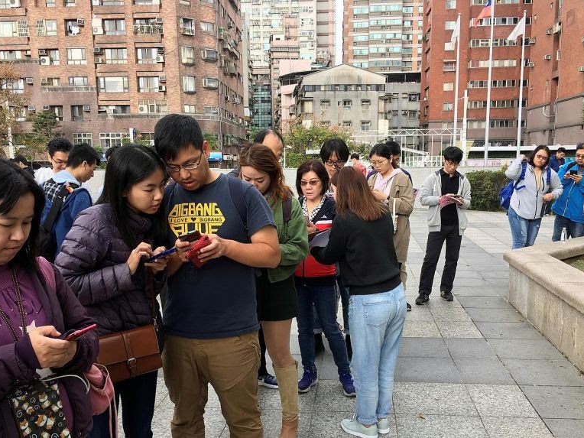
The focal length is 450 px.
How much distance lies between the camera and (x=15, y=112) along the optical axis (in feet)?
102

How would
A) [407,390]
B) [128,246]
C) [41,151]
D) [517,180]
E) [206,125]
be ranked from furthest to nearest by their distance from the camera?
[206,125], [41,151], [517,180], [407,390], [128,246]

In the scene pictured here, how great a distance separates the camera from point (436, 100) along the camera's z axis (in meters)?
52.8

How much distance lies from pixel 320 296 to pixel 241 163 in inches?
50.2

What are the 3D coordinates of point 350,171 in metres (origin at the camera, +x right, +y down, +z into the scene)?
(0.38, -0.31, 2.91)

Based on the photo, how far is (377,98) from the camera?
53.7 m

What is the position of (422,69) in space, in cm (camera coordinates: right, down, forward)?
(1712, -1957, 5815)

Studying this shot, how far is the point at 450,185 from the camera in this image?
5498 mm

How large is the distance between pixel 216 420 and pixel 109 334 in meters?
1.57

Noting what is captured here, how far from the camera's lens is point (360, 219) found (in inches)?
108

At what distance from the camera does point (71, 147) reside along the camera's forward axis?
4630 millimetres

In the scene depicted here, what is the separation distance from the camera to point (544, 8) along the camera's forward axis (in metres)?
43.2

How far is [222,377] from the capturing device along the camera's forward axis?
2.13 metres

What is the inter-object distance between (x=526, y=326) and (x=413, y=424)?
7.85ft

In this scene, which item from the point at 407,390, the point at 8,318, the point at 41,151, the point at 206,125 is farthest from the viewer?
the point at 206,125

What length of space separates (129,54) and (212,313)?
144 feet

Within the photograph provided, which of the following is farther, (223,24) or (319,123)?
(223,24)

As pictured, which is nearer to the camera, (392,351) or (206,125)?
(392,351)

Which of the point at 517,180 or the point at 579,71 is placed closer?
the point at 517,180

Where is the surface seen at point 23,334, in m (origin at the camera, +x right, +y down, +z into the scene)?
(-0.90, 0.39, 1.51)

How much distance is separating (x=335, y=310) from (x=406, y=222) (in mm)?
1886

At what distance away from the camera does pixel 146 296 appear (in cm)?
208

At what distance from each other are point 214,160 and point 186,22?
43.2 ft
